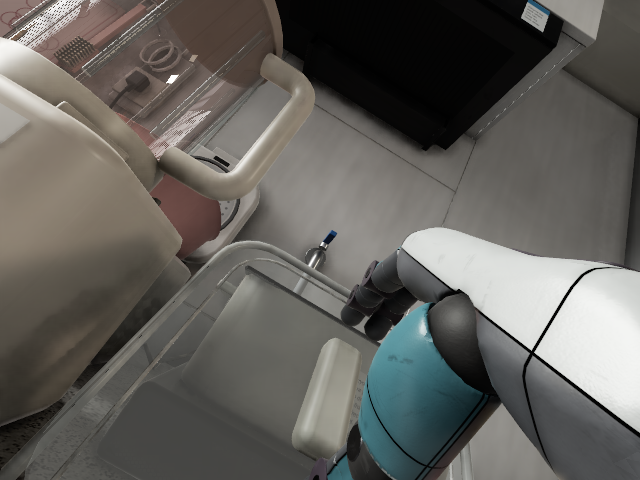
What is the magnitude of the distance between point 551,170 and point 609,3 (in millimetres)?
600

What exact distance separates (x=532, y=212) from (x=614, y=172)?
17.12 inches

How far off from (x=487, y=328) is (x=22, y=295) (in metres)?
0.188

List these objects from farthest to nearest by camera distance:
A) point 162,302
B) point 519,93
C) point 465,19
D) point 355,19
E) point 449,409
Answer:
point 519,93, point 355,19, point 465,19, point 162,302, point 449,409

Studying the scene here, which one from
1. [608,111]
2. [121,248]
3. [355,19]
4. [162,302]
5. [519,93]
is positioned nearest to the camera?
[121,248]

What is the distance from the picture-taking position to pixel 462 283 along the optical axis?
0.093 metres

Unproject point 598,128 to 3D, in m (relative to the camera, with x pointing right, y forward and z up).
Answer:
(1.009, 1.042, 0.404)

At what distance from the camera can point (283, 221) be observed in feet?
2.199

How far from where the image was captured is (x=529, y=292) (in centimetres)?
7.3

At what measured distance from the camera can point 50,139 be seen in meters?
0.125

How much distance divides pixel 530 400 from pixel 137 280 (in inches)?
9.84

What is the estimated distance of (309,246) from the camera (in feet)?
2.185

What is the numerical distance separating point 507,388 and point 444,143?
0.879 meters

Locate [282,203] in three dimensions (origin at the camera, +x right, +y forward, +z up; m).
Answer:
(-0.089, 0.683, 0.087)

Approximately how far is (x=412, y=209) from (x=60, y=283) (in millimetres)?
726

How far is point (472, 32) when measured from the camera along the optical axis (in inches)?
22.89

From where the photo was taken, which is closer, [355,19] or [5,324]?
[5,324]

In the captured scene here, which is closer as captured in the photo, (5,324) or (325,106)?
(5,324)

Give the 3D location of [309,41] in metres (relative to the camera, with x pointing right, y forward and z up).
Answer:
(-0.026, 0.721, 0.498)

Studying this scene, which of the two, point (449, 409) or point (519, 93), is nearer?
point (449, 409)

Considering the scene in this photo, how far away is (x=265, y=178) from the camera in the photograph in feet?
2.273

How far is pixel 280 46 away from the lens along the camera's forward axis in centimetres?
27.5

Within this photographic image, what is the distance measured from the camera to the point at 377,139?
803 millimetres
